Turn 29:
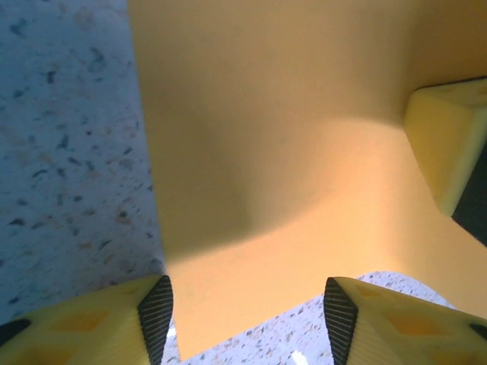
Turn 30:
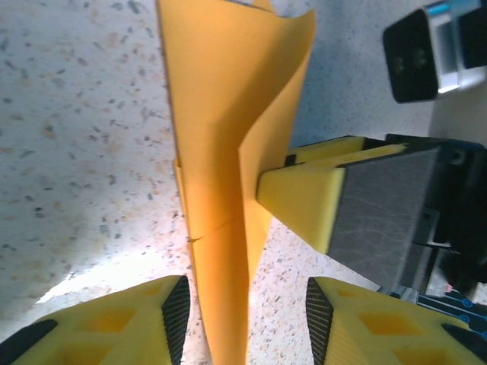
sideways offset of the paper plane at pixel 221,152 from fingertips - Left 1.3 centimeters.
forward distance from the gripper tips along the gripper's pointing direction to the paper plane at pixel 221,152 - 6.5 centimeters.
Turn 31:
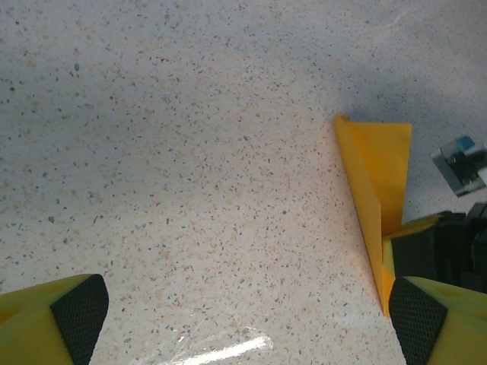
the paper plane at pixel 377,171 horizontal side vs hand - Right.
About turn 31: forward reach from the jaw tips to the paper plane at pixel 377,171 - 20.5 centimeters.
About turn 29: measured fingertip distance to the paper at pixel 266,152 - 4.5 centimeters.
